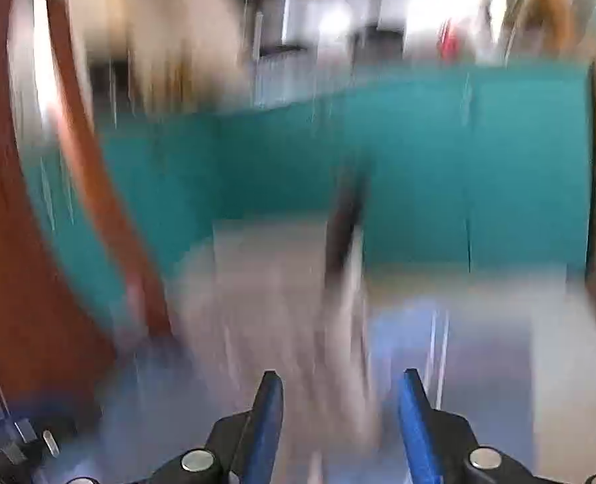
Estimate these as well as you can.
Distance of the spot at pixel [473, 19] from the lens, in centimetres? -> 144.6 cm
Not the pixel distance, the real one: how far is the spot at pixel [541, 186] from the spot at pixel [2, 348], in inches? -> 54.1 in
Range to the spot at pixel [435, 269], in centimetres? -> 137.9 cm
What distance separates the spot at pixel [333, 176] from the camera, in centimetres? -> 139.3 cm
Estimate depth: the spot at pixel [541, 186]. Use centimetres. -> 113.7 cm
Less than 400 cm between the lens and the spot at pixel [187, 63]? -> yes
